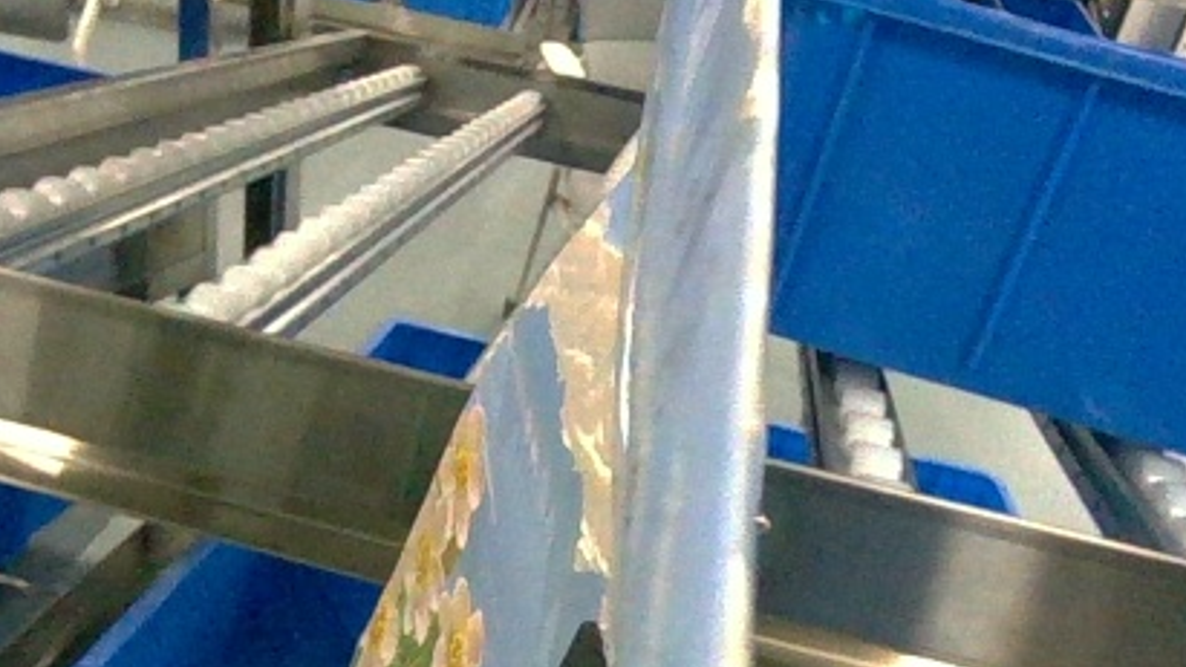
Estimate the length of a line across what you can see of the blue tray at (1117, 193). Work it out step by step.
Real size ≈ 17.9 cm
Edge pixels: (1059, 414), (1155, 55)
Size in pixels = √((1155 − 1059)² + (414 − 55)²) = 372 px
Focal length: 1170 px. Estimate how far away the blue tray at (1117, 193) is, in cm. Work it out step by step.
Distance from the camera = focal length × real size / size in pixels = 1170 × 17.9 / 372 = 56.3 cm
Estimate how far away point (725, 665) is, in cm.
7.6
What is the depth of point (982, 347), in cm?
57.8
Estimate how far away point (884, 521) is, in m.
0.455
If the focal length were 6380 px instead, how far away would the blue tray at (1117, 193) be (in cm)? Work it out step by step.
Distance from the camera = focal length × real size / size in pixels = 6380 × 17.9 / 372 = 307.0 cm
